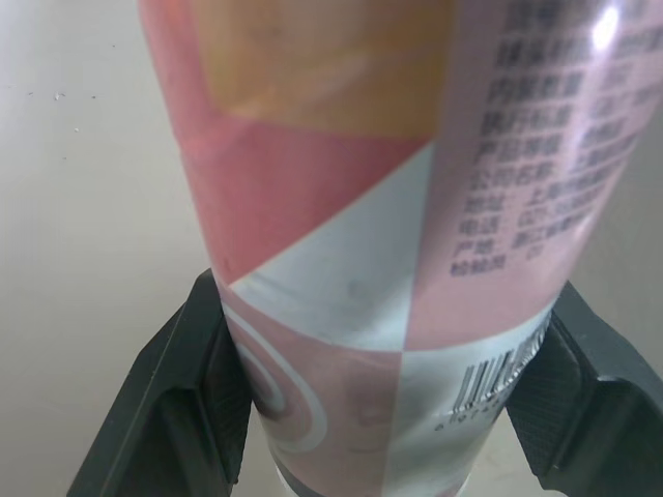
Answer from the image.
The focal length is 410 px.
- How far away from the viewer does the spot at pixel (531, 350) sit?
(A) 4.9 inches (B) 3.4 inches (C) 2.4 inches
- C
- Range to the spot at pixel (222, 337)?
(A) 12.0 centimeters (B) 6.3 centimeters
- B
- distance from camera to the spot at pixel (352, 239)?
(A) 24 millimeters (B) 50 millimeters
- B
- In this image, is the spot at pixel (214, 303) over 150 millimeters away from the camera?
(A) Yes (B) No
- B
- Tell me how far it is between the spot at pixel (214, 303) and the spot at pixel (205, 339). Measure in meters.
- 0.007 meters
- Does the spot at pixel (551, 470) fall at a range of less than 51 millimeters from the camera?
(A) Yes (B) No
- B
